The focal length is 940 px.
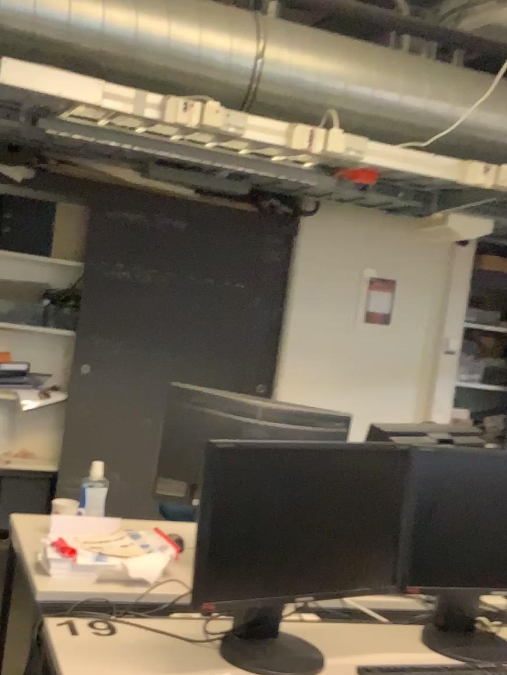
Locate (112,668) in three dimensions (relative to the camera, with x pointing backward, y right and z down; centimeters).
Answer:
(-190, -29, 68)

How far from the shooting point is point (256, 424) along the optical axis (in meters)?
2.54

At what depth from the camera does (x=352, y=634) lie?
2.33 meters

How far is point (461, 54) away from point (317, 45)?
2.73ft

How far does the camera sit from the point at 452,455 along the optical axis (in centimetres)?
228

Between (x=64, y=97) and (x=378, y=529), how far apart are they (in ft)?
6.18

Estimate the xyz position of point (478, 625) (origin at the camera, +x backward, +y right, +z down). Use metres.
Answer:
(-2.51, 0.61, 0.78)

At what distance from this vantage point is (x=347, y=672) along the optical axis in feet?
6.73

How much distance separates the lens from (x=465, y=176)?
12.5 feet

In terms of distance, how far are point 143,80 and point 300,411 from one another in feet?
4.82

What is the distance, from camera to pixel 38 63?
10.7 ft

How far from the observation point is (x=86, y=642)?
2.04 m

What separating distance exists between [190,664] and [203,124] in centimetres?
205

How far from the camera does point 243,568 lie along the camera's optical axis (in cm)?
199

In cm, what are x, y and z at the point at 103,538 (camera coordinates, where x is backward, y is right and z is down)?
(-272, -44, 59)

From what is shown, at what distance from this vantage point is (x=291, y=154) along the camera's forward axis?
3.78m
